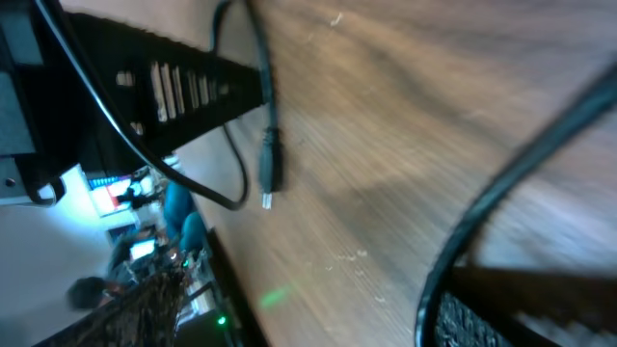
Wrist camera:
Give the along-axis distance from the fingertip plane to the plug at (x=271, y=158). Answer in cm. approx. 8.6 cm
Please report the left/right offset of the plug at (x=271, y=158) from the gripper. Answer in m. left by 0.019 m
